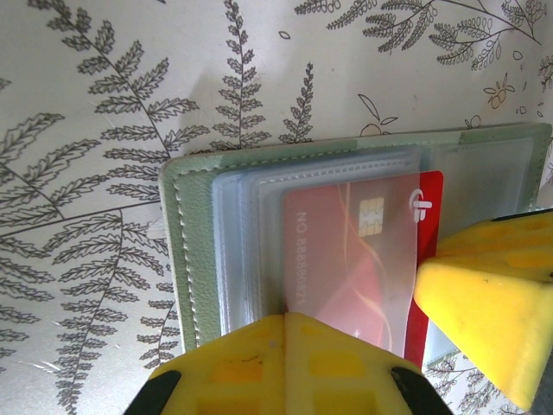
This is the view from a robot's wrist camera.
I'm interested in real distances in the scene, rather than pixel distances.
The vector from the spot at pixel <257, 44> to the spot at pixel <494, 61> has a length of ninety-six millimetres.
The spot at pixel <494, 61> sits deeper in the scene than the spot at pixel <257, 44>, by forty-one millimetres.
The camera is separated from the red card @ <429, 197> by one hundred eight millimetres.
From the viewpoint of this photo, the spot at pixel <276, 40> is eighty-four millimetres away.
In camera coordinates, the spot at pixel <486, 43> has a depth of one hundred nineteen millimetres.
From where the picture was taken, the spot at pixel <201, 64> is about seventy-seven millimetres away.
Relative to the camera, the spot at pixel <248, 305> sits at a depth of ninety-two millimetres.
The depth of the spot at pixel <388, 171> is one hundred millimetres.
